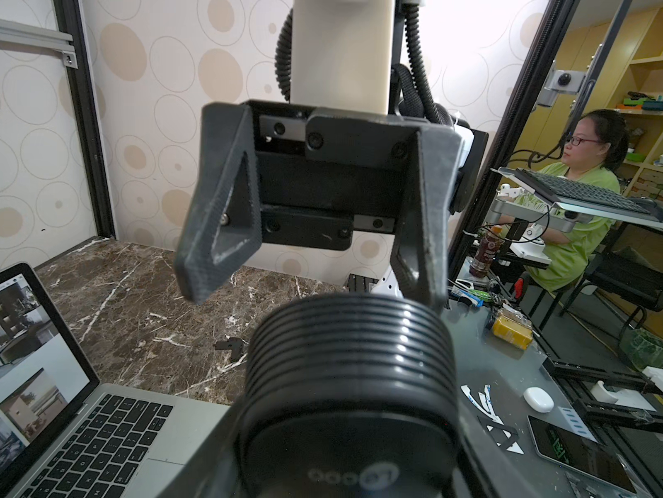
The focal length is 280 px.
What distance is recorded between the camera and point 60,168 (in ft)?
2.279

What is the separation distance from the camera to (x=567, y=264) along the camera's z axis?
4.257ft

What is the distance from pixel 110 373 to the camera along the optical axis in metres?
0.474

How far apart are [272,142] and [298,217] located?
0.125 ft

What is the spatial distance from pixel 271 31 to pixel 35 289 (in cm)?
61.4

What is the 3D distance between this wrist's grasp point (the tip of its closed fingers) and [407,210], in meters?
0.077

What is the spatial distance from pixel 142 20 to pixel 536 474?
1140mm

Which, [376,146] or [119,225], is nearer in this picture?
[376,146]

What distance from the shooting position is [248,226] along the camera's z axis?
0.138 metres

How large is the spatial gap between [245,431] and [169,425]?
1.505 ft

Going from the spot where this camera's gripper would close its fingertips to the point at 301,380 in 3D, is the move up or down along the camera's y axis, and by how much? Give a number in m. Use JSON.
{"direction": "up", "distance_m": 0.025}

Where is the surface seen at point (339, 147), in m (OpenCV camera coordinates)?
(0.004, -0.044, 0.131)

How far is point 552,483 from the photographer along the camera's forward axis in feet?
1.429

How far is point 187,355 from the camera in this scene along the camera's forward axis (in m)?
0.526

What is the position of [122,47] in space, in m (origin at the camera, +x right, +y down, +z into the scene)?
(-0.479, -0.435, 0.662)

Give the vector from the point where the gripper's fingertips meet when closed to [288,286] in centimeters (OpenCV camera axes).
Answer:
(-11.9, 4.5, 65.8)

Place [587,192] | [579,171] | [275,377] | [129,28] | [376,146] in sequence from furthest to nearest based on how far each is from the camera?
[579,171] → [129,28] → [587,192] → [376,146] → [275,377]

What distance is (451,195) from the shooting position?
100mm

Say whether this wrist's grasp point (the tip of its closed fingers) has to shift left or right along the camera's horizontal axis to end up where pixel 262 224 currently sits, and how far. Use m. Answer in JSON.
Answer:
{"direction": "left", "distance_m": 0.042}

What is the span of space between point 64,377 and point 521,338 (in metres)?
0.910

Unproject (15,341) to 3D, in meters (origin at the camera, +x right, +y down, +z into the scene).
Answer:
(-0.372, 0.102, 0.345)

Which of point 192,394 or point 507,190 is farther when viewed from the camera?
point 507,190

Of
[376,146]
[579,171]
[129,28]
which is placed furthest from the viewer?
[579,171]

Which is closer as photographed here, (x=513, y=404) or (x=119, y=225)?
(x=513, y=404)

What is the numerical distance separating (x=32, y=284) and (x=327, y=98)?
44.6cm

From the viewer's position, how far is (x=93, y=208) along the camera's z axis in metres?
0.803

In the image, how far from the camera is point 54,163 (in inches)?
26.76
